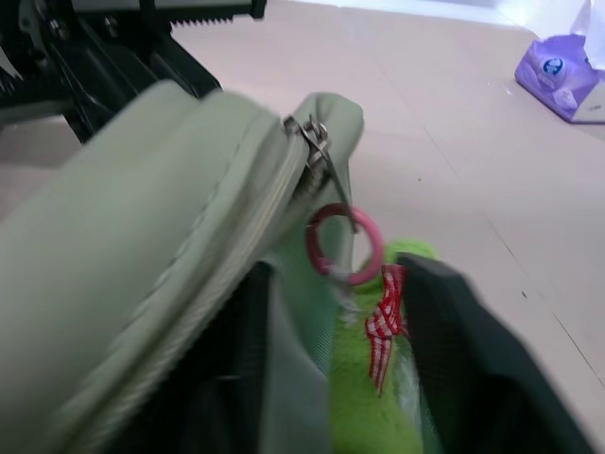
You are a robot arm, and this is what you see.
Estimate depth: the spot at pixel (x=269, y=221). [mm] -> 68
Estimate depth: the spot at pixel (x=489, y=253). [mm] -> 286
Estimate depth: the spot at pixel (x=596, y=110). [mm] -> 461
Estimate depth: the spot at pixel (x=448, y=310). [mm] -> 71
